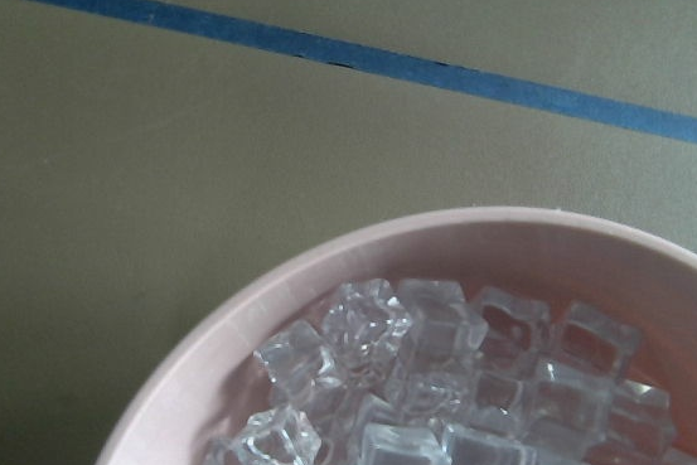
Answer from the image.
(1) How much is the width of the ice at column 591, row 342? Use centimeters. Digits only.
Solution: 2.5
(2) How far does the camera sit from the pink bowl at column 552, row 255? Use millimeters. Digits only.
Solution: 154
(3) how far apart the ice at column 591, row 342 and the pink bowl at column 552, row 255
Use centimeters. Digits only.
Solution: 4.3
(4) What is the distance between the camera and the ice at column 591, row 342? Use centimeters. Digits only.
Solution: 18.1
